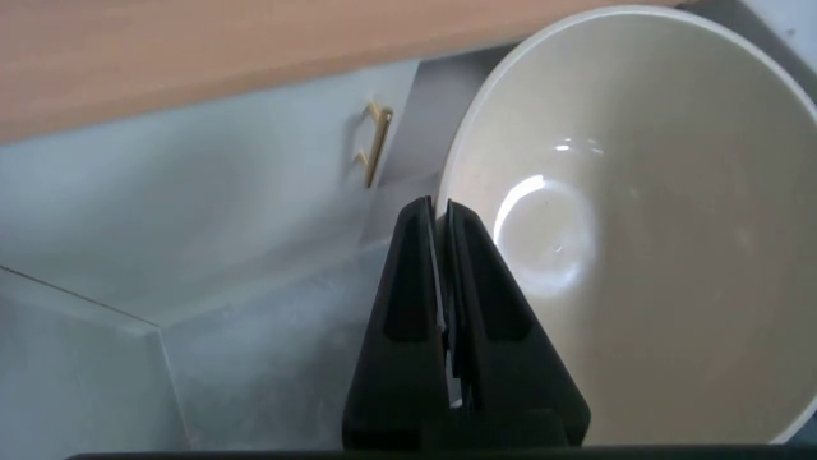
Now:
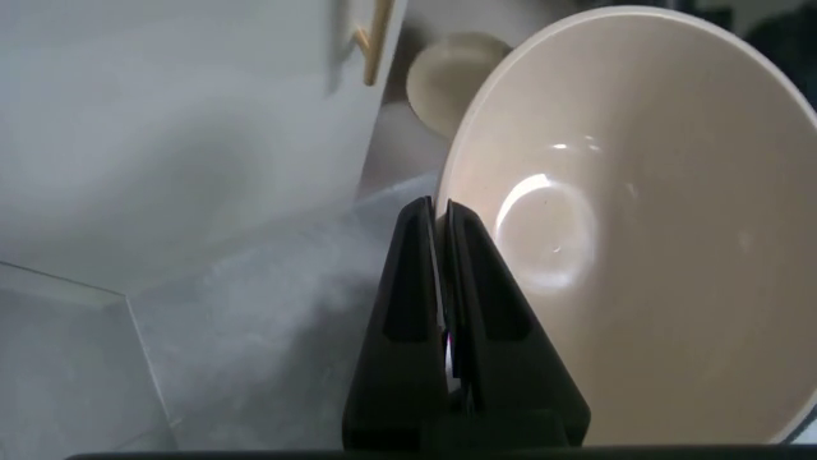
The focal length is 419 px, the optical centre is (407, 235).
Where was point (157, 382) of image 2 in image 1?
[179, 404]
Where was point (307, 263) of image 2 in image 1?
[313, 302]
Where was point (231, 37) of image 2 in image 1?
[276, 164]
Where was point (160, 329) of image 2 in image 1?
[184, 356]
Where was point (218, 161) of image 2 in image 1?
[253, 231]
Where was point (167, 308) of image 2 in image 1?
[191, 339]
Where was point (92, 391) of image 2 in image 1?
[134, 408]
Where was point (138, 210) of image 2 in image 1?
[189, 265]
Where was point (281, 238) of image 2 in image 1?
[292, 279]
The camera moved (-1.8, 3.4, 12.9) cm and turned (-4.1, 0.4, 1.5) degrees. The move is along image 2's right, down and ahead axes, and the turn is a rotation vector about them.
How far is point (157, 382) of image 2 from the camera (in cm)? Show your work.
Match in image 1: (179, 404)
Lens distortion: small
Corrected for the turn = (179, 404) rotated by (4.1, -0.4, -1.5) degrees = (185, 376)
Shift in x = 185 - 157 = 28 px
Pixels from centre = 185 - 407 = -222 px
Depth = (focal length · move right - pixels from centre · move ahead) / shift = (419 · (-1.8) - (-222) · 12.9) / 28 = (-754.2 - (-2863.8)) / 28 = 2109.6 / 28 = 75.3 cm
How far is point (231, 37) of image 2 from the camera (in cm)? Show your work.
Match in image 1: (276, 164)
Lens distortion: small
Corrected for the turn = (276, 164) rotated by (4.1, -0.4, -1.5) degrees = (269, 136)
Shift in y = 136 - 37 = 99 px
Pixels from centre = 136 - 235 = -99 px
Depth = (focal length · move down - pixels from centre · move ahead) / shift = (419 · 3.4 - (-99) · 12.9) / 99 = (1424.6 - (-1277.1)) / 99 = 2701.7 / 99 = 27.3 cm
